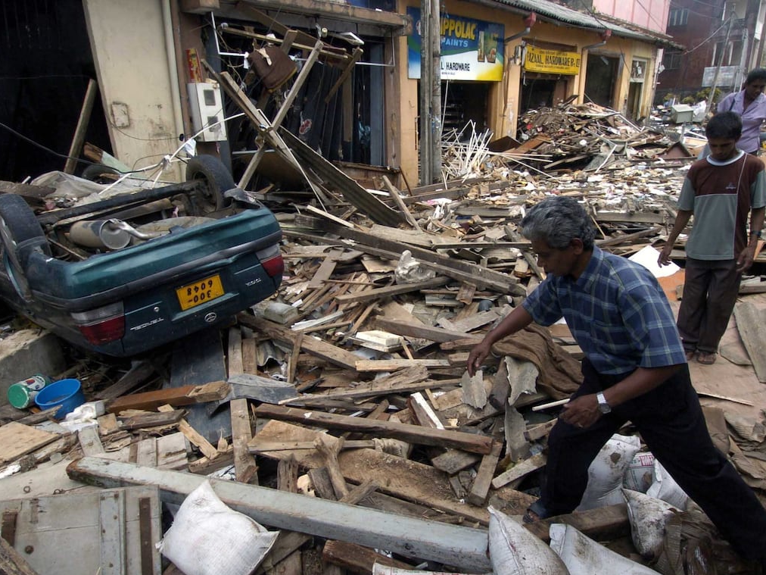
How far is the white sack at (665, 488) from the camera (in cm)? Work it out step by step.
Edge pixels: (653, 461), (688, 501)
Physical span ≈ 29.4 cm
Span in the image = √((688 − 653)² + (501 − 461)²) = 53 px
Focal length ≈ 520 px
Distance from the camera = focal length × physical span / span in the image = 520 × 29.4 / 53 = 288.5 cm
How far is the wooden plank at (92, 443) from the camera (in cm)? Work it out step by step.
Edge pixels: (85, 426), (94, 456)
Physical span ≈ 21.5 cm
Span in the image = √((94 − 85)² + (456 − 426)²) = 31 px
Distance from the camera = focal length × physical span / span in the image = 520 × 21.5 / 31 = 360.6 cm
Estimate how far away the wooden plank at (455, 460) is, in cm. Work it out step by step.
Edge pixels: (431, 461), (478, 458)
Physical span ≈ 29.8 cm
Span in the image = √((478 − 431)² + (461 − 458)²) = 47 px
Distance from the camera = focal length × physical span / span in the image = 520 × 29.8 / 47 = 329.7 cm
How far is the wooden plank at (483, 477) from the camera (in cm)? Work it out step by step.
Edge pixels: (496, 440), (475, 505)
Physical span ≈ 40.8 cm
Span in the image = √((496 − 475)² + (505 − 440)²) = 68 px
Distance from the camera = focal length × physical span / span in the image = 520 × 40.8 / 68 = 312.0 cm
